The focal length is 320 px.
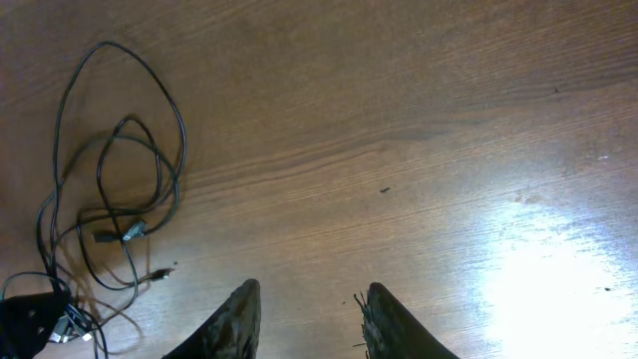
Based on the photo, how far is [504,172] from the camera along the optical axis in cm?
31.8

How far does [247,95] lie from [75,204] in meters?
0.275

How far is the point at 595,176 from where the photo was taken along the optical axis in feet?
1.004

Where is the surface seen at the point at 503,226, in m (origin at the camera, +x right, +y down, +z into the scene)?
(0.193, 0.050, 0.330)

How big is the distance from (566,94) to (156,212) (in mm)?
454

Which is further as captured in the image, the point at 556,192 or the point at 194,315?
the point at 194,315

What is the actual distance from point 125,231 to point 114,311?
0.409ft

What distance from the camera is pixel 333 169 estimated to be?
0.346m

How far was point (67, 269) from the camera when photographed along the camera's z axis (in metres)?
0.436

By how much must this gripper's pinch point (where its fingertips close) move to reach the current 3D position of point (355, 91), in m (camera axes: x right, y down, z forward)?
(0.039, -0.122, 0.230)

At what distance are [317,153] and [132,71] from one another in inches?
8.98

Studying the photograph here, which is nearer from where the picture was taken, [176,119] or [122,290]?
[176,119]

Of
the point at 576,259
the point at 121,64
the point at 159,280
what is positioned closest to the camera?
the point at 576,259

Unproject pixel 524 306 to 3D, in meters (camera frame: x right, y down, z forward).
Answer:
(0.225, 0.138, 0.345)

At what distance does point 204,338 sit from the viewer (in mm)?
60

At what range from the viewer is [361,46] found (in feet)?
1.033

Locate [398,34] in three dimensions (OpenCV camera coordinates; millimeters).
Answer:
(78, -137, 307)

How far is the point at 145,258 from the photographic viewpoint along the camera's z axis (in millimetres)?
411

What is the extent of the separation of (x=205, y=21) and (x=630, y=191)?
45.0 centimetres

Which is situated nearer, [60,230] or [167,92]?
[167,92]

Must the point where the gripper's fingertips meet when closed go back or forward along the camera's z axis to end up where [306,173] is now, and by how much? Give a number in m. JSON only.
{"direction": "forward", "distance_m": 0.257}

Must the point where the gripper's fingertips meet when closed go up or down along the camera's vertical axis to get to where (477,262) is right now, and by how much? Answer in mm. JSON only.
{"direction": "down", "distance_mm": 55}

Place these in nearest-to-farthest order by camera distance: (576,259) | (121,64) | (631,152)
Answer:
(631,152)
(576,259)
(121,64)

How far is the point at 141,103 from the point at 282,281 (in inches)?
10.37

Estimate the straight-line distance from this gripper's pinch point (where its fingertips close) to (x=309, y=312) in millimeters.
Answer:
321

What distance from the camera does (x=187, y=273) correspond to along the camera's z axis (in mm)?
405

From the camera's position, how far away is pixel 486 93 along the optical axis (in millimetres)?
306
